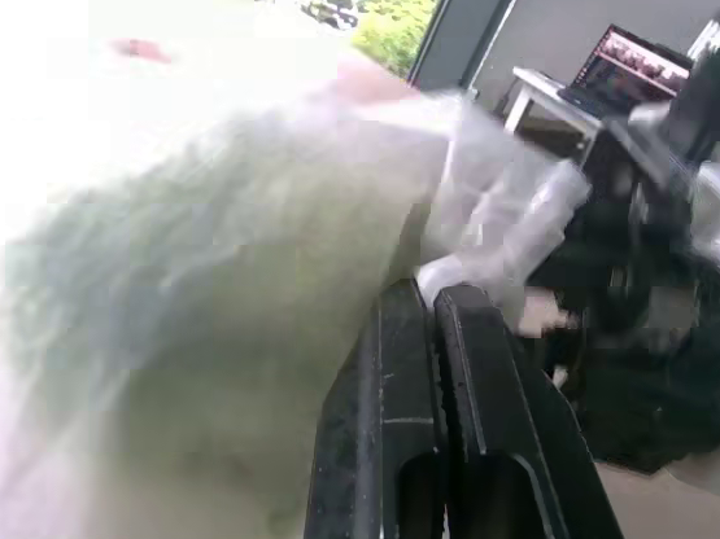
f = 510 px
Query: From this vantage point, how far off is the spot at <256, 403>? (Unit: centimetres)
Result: 8.7 cm
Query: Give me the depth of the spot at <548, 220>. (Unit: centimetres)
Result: 10.3 cm
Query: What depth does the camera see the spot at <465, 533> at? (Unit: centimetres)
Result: 6.1 cm
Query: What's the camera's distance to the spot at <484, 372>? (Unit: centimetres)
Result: 6.4 cm
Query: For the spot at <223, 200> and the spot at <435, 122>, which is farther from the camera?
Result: The spot at <435, 122>
